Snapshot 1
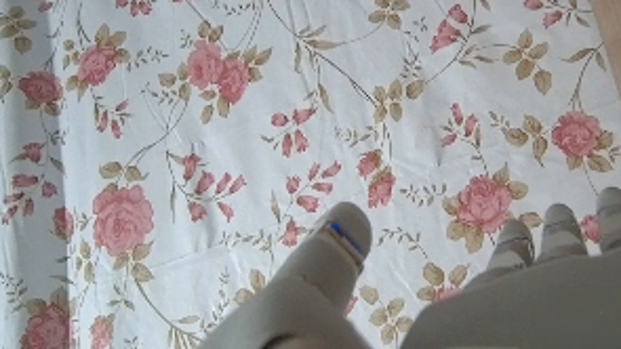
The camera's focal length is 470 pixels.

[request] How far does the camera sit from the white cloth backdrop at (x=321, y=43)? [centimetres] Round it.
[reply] Its depth is about 58 centimetres.
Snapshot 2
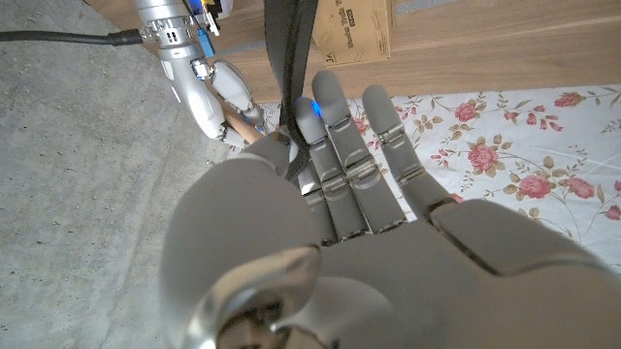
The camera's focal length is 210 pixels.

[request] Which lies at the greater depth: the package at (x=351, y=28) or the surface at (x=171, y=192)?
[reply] That's the surface at (x=171, y=192).
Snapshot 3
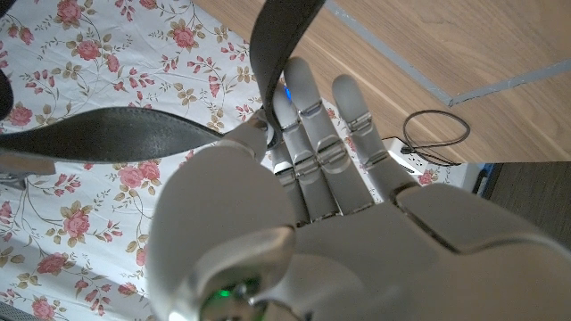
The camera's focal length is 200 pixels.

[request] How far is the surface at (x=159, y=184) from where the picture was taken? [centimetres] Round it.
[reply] It's roughly 53 centimetres from the lens.
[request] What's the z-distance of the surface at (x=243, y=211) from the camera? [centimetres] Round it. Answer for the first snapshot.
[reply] The surface at (x=243, y=211) sits about 60 centimetres away.
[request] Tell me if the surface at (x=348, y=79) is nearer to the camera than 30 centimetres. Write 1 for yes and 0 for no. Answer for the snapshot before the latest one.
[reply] 0
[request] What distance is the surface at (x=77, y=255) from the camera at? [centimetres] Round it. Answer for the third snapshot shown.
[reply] Depth: 50 centimetres.
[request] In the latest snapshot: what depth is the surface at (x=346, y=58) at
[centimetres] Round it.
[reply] Close to 44 centimetres.
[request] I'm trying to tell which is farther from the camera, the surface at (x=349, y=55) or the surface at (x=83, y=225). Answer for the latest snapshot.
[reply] That's the surface at (x=83, y=225).
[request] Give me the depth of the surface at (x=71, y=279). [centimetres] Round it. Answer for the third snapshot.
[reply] The depth is 49 centimetres.
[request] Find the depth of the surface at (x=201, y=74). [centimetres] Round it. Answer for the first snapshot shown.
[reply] 65 centimetres.
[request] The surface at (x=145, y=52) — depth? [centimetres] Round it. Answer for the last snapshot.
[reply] That's 55 centimetres.
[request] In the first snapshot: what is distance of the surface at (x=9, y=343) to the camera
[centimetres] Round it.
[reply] Its depth is about 70 centimetres.
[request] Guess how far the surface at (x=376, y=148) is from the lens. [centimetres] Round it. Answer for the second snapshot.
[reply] It's about 64 centimetres away.
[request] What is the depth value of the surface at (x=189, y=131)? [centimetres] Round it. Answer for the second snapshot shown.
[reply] Estimated at 87 centimetres.
